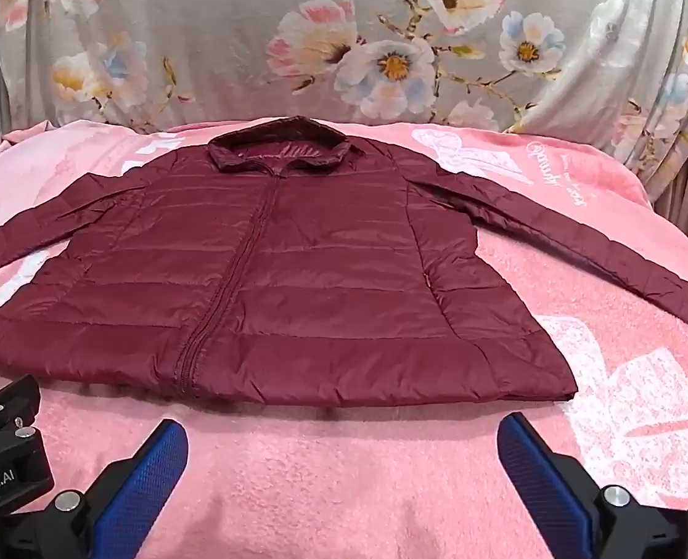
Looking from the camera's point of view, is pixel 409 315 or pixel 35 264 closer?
pixel 409 315

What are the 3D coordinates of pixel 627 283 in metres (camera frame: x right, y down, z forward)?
(0.340, -0.002, 0.362)

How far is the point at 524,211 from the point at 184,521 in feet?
1.63

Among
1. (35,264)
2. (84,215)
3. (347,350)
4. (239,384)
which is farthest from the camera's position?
(84,215)

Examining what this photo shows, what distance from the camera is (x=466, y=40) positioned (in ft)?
2.20

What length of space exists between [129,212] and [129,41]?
1.625ft

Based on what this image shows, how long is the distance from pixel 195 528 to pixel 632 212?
0.87 metres

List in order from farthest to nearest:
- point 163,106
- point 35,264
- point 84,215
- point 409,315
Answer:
point 163,106
point 84,215
point 35,264
point 409,315

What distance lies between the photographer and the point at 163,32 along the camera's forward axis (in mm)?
607

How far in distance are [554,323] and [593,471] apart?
0.490 feet

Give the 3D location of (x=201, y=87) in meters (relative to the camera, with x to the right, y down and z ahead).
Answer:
(-0.308, -0.428, 0.717)

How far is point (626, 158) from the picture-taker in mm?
762

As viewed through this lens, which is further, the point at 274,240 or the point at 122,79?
the point at 122,79

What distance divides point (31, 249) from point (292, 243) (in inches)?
14.38

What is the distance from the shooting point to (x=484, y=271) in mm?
335

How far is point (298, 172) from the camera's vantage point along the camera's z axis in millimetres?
570

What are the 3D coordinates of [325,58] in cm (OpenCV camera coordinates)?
(-3.7, -46.0, 69.3)

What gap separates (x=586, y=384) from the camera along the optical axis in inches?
9.65

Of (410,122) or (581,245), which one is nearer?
(581,245)

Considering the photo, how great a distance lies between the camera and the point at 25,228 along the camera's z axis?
416 millimetres

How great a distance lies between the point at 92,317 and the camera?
0.850ft

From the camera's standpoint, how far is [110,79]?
2.190ft

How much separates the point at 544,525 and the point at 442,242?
33.4 cm
